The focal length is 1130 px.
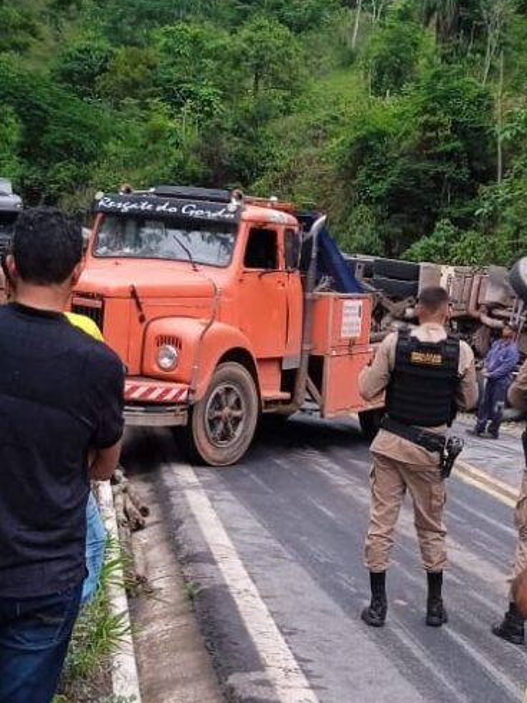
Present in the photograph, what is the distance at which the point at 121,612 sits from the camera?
589cm

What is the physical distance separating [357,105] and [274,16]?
21.8 meters

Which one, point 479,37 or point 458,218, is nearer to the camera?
point 458,218

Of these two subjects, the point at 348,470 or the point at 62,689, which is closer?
the point at 62,689

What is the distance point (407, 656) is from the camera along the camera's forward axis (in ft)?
19.1

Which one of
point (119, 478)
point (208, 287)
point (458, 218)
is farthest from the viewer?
point (458, 218)

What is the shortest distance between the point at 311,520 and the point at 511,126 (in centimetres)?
1991

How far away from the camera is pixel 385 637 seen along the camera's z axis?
6.11m

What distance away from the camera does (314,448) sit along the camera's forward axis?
12.7 meters

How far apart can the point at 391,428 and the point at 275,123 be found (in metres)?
36.3

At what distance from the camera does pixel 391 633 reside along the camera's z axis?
6.19 metres

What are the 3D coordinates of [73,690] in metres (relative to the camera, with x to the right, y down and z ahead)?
(-0.82, 1.46, 4.84)

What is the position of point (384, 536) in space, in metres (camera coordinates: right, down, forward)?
(0.69, 1.05, 6.34)

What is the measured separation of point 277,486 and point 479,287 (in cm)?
1116

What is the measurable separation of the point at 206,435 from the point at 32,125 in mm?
13835

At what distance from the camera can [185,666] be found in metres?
5.61

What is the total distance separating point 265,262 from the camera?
37.8ft

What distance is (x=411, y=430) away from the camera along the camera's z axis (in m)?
6.37

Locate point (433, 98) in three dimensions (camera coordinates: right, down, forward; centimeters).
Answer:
(447, -659, 3004)

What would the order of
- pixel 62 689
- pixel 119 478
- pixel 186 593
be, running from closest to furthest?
1. pixel 62 689
2. pixel 186 593
3. pixel 119 478

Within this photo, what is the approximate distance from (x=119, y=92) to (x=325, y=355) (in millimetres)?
38797

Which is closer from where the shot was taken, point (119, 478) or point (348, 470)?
point (119, 478)

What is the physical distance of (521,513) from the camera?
656 cm
